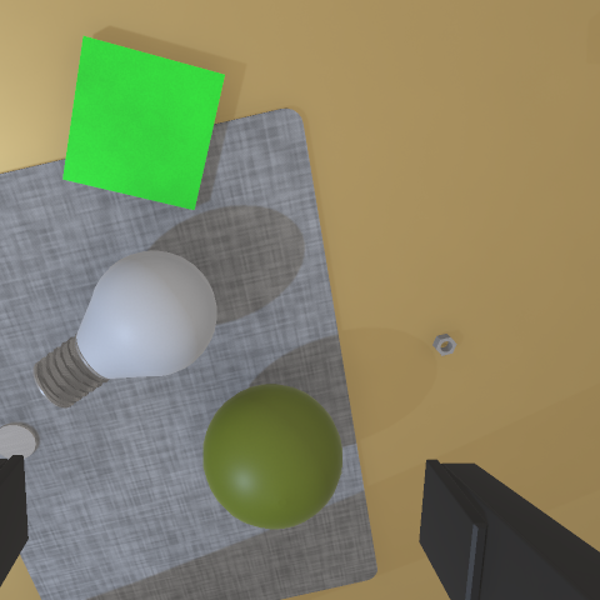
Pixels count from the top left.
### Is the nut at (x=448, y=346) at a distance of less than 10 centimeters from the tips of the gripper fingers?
No.

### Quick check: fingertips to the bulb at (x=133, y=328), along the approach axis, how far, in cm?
About 12.0 centimeters.

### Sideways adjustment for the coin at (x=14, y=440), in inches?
Estimate: 4.4 inches to the left.

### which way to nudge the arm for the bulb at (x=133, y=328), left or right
Hmm, left.

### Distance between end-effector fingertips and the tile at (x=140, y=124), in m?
My estimate: 0.178 meters.

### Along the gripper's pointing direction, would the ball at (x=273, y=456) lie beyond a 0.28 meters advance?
No.

